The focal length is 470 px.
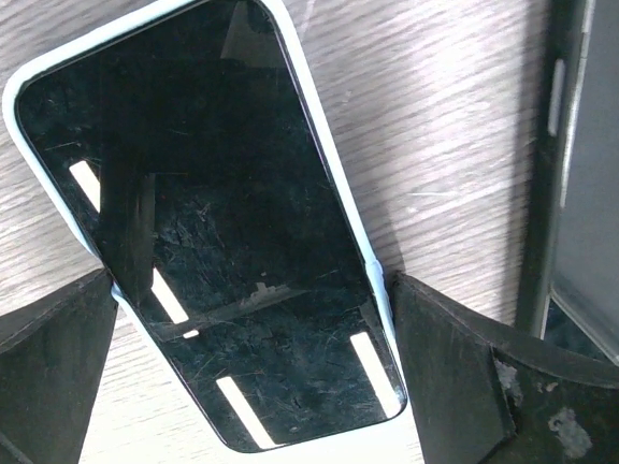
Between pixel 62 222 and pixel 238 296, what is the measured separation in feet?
0.192

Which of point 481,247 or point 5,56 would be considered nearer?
point 5,56

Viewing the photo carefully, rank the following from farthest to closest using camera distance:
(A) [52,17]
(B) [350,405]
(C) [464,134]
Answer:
1. (B) [350,405]
2. (C) [464,134]
3. (A) [52,17]

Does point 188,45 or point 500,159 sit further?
point 500,159

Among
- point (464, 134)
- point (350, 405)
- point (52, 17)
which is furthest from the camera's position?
point (350, 405)

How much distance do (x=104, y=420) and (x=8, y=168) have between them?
0.106 metres

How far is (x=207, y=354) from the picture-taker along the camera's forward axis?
15.5 centimetres

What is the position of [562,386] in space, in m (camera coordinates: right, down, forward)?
(0.036, 0.022, 0.070)

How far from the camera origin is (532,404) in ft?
0.252

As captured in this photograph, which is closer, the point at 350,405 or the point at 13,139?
the point at 13,139

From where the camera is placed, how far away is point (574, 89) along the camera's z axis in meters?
0.118

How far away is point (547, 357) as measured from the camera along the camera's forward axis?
0.285ft

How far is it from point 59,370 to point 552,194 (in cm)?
13.4

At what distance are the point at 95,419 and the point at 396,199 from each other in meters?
0.143

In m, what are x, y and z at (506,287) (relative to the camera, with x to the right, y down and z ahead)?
(0.064, 0.018, 0.159)

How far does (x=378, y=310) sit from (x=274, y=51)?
85 mm

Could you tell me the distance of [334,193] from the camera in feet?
0.429

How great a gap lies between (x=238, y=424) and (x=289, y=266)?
7.2 centimetres

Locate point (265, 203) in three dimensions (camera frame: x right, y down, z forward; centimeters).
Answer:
(-1.3, -0.8, 13.0)

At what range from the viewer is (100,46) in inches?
4.27

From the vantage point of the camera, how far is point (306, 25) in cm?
11.6

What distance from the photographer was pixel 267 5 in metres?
0.107

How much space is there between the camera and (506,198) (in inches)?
5.65
